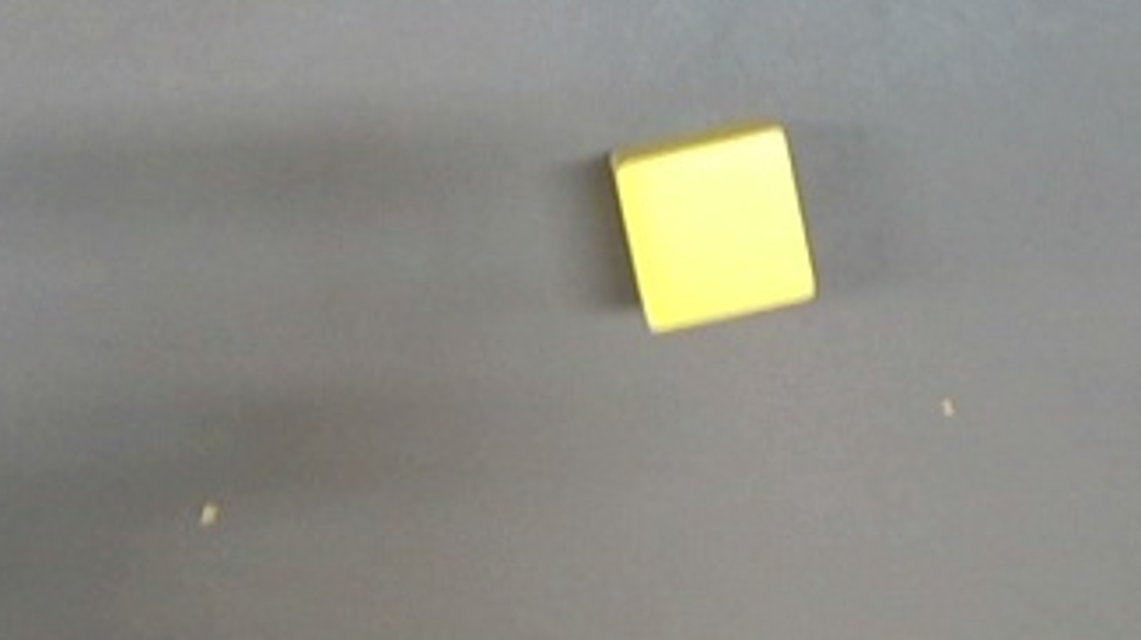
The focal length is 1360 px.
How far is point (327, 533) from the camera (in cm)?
45.1
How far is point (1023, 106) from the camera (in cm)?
42.1
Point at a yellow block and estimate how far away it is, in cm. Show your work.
Pixel: (708, 204)
Edge pixels: (696, 136), (734, 317)
Size in pixels = sqrt((734 - 696)**2 + (317 - 136)**2) = 185 px
Real size ~ 5.2 cm
Depth = focal length * real size / size in pixels = 1360 * 5.2 / 185 = 38.2 cm
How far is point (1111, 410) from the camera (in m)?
0.437
